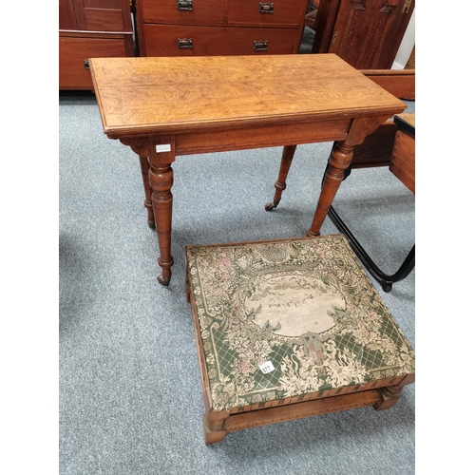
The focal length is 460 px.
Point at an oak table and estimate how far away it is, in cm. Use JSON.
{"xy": [235, 114], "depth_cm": 127.6}
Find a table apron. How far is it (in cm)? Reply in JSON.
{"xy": [260, 136], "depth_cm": 136.5}
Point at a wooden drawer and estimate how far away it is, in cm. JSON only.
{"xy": [217, 40], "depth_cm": 257.9}
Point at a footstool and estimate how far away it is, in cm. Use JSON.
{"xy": [290, 333], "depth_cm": 122.1}
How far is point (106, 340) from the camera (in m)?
1.545
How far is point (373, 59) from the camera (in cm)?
303.7
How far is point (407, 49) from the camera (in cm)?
348.1
